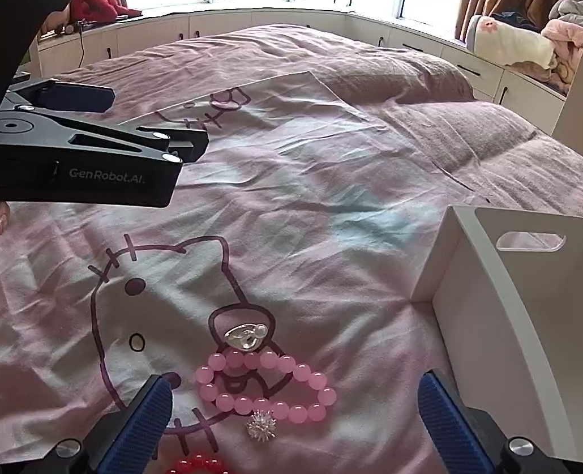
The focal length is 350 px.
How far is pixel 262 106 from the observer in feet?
1.450

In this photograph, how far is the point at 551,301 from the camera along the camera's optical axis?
270mm

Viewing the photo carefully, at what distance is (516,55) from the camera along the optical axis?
122.0 cm

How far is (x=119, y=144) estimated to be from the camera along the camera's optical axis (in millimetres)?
112

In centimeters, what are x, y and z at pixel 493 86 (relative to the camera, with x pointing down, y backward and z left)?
(-78.3, -140.5, -98.8)

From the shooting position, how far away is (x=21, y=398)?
0.166 m

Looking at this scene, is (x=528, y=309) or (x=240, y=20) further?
(x=240, y=20)

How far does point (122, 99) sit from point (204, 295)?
19.60 inches

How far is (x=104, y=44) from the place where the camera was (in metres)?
1.184

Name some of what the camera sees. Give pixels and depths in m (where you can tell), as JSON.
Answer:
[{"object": "pink bead bracelet", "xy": [266, 385]}, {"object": "Hello Kitty cloth", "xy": [161, 299], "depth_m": 0.230}, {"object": "white tray", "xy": [574, 356], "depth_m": 0.225}]

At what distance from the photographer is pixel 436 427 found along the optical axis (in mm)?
91

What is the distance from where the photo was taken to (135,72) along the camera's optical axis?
72.1 cm

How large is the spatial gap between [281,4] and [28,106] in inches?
86.27

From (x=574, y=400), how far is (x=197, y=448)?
0.297m

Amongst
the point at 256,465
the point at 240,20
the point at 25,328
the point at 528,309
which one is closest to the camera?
the point at 256,465

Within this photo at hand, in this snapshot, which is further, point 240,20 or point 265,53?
point 240,20

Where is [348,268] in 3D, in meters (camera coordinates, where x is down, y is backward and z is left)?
(0.025, -0.276, -0.046)

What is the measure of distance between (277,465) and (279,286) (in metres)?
0.127
